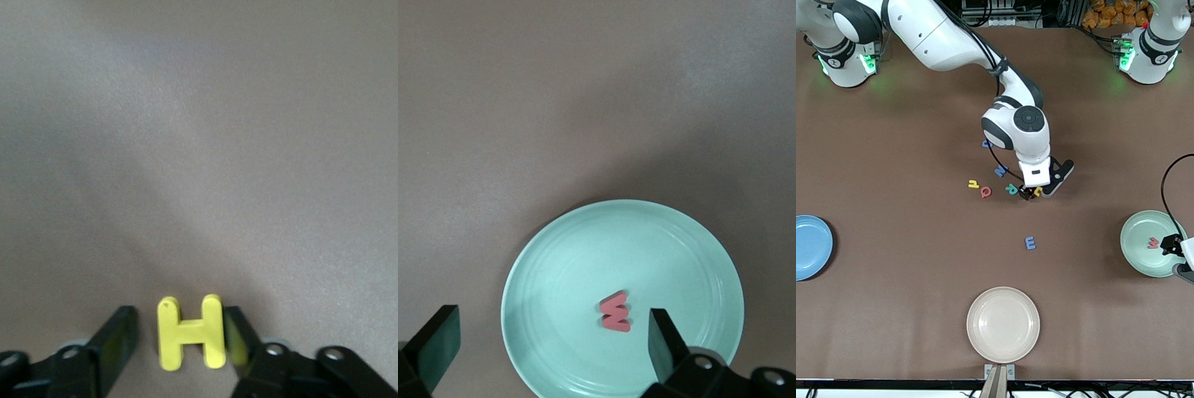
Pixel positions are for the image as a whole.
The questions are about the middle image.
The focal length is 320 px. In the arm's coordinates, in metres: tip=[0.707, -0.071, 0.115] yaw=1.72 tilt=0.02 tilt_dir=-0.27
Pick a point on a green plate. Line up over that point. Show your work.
Green plate: pixel (556, 274)
Going straight down, the gripper lands at: (564, 260)
Error right in the picture ≈ -0.007 m
Error up in the picture ≈ -0.011 m
Picture right, in the arm's axes = (cos(yaw), sin(yaw)) = (cos(1.72), sin(1.72)) = (-0.149, 0.989)
Picture up, in the arm's axes = (-sin(yaw), cos(yaw)) = (-0.989, -0.149)
Move = error right · picture right + error up · picture up = -0.007 · (-0.149, 0.989) + (-0.011) · (-0.989, -0.149) = (0.012, -0.005) m
Goal = tip + move = (0.707, -0.071) + (0.012, -0.005) = (0.719, -0.076) m
Length of the move = √(0.012² + (-0.005)²) = 0.013 m
Lined up to begin with (within 0.02 m)? 0.013 < 0.02, so yes
